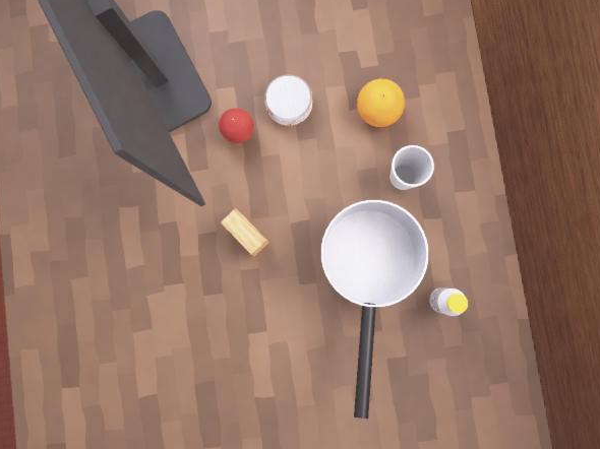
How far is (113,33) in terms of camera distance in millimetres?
757

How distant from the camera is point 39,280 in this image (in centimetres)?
95.5

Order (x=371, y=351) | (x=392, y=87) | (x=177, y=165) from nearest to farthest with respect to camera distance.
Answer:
(x=177, y=165)
(x=371, y=351)
(x=392, y=87)

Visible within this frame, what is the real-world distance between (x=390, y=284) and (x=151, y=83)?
0.563 m

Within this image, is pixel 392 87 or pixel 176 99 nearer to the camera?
pixel 392 87

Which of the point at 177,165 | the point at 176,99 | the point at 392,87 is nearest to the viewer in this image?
the point at 177,165

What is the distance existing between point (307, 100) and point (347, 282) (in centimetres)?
32.8

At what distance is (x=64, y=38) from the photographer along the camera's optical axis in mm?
481

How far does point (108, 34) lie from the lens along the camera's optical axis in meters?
0.747

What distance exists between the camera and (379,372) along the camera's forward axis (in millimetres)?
921

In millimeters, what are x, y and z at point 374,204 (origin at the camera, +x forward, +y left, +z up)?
(880, -123, 33)

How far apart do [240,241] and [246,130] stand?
0.193 metres

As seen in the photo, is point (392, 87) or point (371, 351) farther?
point (392, 87)

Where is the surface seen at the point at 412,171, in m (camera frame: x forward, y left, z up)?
(0.950, -0.200, 0.095)

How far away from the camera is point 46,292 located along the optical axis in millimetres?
953

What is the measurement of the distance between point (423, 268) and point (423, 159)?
0.595ft

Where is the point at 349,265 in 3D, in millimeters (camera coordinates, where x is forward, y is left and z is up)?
(937, -87, -72)

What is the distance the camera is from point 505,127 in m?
1.516

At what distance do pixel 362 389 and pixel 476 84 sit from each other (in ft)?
1.884

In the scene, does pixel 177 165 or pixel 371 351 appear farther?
pixel 371 351

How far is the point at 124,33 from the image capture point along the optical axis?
2.528ft

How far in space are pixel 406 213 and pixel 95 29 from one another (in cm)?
51.7

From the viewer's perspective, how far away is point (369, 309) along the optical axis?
2.750 feet
